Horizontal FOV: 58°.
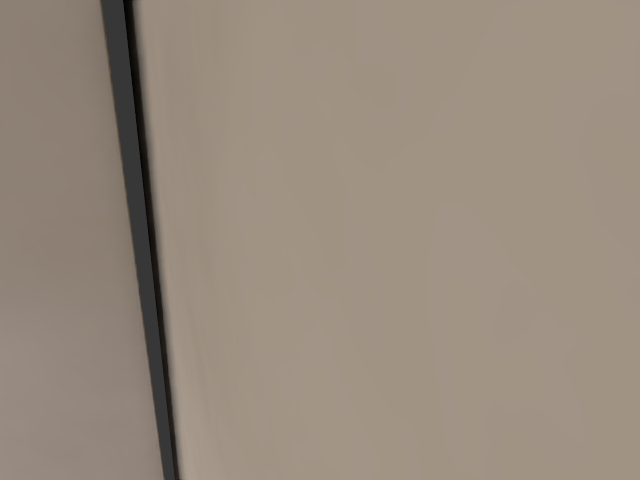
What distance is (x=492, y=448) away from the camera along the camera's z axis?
0.232ft

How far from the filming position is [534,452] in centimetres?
6.3

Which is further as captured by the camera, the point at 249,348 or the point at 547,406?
the point at 249,348

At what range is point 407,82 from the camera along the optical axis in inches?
2.99

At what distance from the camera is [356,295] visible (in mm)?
103

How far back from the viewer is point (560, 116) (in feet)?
0.172

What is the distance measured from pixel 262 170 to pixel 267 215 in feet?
0.039

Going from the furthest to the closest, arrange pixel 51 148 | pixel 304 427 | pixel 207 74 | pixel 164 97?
pixel 51 148 > pixel 164 97 > pixel 207 74 > pixel 304 427

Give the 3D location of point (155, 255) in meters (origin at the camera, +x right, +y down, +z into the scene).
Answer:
(-0.158, 0.015, 0.550)

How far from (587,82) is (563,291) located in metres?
0.020

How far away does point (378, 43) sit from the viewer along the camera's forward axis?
8.2cm

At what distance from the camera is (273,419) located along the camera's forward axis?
0.600 ft

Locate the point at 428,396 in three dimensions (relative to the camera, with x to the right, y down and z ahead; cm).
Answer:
(1.6, 2.3, 8.4)

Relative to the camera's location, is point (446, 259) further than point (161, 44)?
No

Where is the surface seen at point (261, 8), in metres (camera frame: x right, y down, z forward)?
(-0.013, -0.052, 0.128)

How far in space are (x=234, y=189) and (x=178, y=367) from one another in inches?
14.13

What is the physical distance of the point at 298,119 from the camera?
4.62 inches

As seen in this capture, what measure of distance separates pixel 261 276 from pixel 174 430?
2.027 feet

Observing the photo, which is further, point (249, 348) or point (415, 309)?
point (249, 348)

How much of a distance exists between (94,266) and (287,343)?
384 millimetres

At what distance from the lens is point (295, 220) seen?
0.130m

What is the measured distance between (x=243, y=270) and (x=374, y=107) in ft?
0.372

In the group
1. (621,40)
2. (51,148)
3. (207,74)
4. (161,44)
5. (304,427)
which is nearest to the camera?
(621,40)
